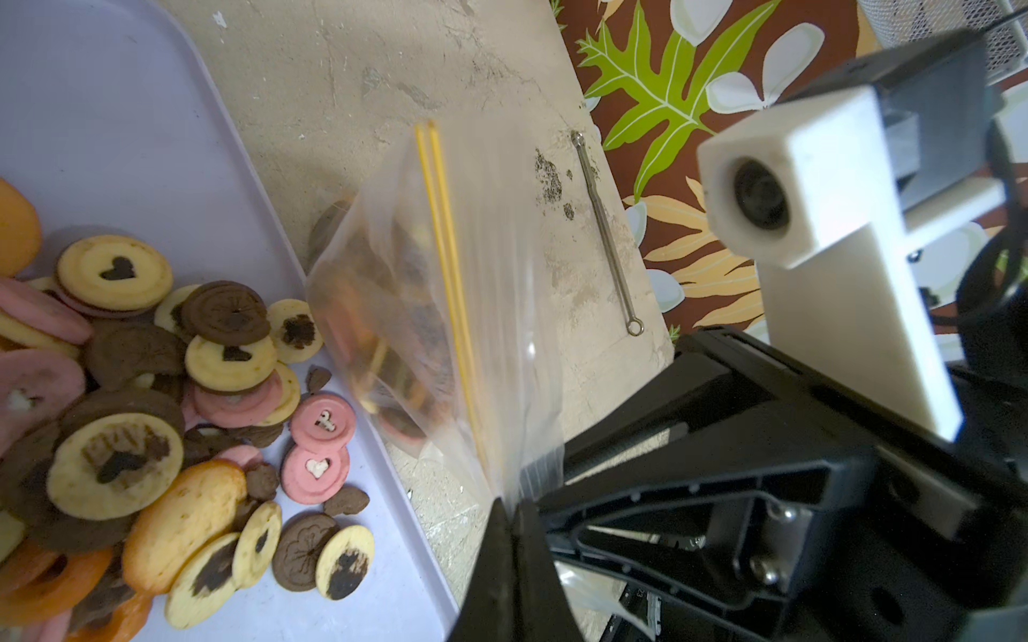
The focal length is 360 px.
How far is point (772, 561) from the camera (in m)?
0.10
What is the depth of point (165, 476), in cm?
12.4
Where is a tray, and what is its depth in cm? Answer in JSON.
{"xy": [123, 154], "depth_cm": 15.9}
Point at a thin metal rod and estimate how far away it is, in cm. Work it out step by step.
Location: (633, 326)
Edges: (573, 132), (638, 335)
Apparent size = √((638 - 573)² + (335 - 132)²) = 213 px
Physical size ≈ 24.8 cm
Depth = focal length × physical size / apparent size = 360 × 24.8 / 213 = 41.9 cm
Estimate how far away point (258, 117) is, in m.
0.20
